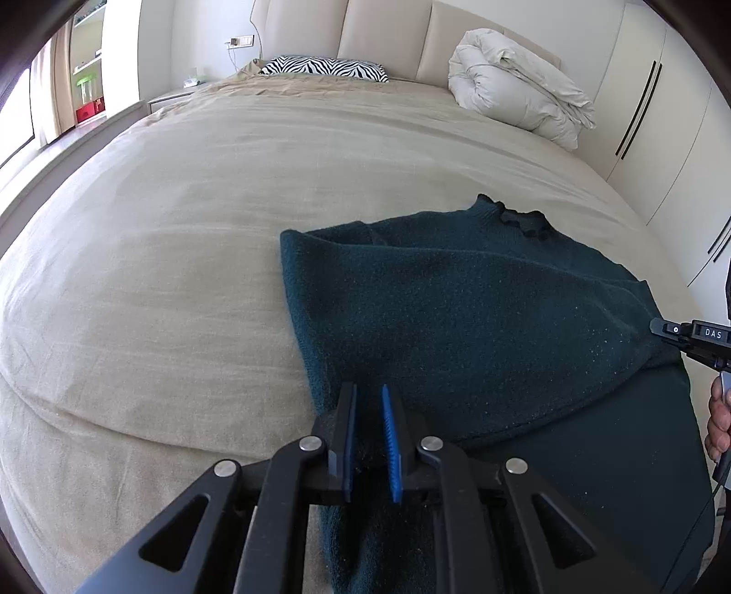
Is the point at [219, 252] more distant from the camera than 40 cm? No.
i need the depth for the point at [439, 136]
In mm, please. 453 mm.
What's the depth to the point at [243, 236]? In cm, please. 19.0 cm.
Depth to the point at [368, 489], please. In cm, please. 10.5 cm.
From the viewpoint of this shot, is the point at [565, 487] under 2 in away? No.
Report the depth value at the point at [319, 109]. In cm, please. 45.2 cm.
